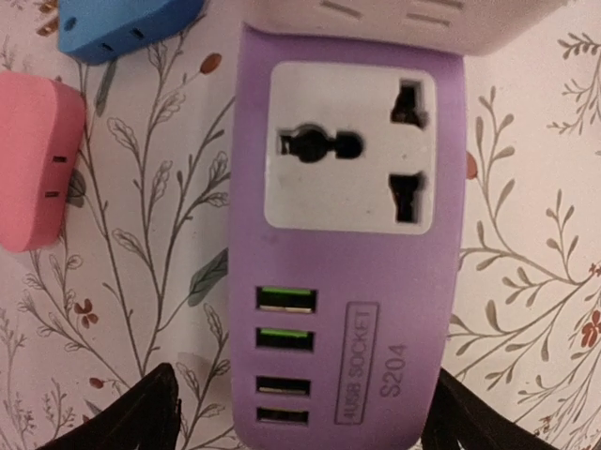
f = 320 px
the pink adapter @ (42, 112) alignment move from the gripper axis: 85 mm left / 86 mm up
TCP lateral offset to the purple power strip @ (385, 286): 18 mm right
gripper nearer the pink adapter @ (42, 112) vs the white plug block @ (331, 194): the white plug block
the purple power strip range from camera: 63 mm
